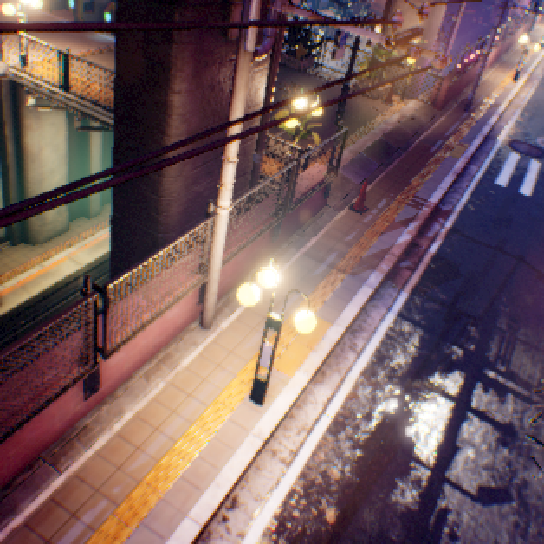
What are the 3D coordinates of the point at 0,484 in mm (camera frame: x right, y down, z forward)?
(-2999, 2307, 6895)

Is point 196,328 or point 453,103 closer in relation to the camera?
point 196,328

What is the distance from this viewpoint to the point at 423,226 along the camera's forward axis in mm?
13523

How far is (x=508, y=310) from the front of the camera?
37.4 ft

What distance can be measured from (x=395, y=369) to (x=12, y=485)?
5.76 meters

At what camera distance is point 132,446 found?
7628 millimetres

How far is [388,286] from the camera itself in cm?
1138

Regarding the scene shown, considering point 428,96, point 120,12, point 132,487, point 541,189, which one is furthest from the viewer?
point 428,96

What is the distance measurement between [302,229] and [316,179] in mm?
1144

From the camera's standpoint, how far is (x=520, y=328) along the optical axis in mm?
11011

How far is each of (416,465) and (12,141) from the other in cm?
1521

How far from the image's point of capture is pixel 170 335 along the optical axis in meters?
8.94

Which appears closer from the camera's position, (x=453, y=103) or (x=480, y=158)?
(x=480, y=158)

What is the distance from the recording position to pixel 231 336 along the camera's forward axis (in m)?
9.35

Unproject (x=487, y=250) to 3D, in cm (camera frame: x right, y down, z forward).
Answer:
(529, -58, 1315)

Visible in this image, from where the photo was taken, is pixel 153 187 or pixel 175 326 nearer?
pixel 175 326

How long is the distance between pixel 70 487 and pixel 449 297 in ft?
25.3

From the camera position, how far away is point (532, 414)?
366 inches

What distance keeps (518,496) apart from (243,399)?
4.14m

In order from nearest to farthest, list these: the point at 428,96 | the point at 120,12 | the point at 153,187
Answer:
the point at 120,12
the point at 153,187
the point at 428,96

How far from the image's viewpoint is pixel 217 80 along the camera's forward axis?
9465 mm

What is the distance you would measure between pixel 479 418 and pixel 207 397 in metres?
4.35

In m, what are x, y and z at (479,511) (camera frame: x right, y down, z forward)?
(2.85, 3.19, 7.81)
